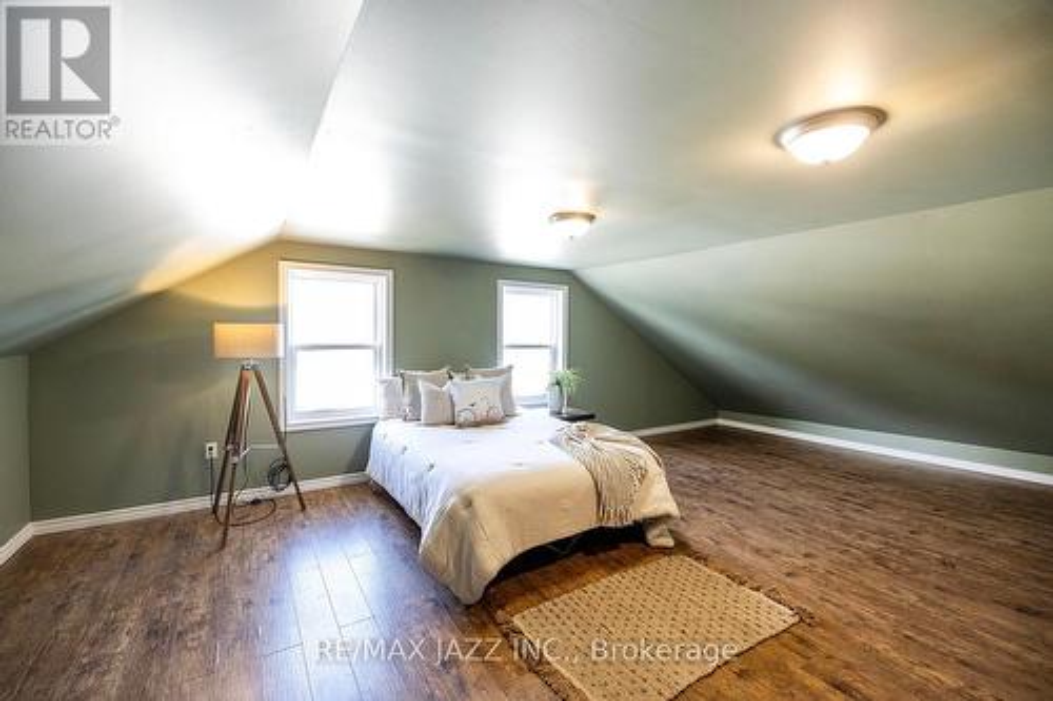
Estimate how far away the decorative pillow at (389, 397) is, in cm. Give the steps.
Opposite edges: (390, 376), (391, 418)
Physical size ≈ 39.0 cm
Size in pixels = √((391 − 390)² + (418 − 376)²) = 42 px
Focal length ≈ 430 px
Depth = focal length × physical size ÷ size in pixels = 430 × 39.0 ÷ 42 = 399.3 cm
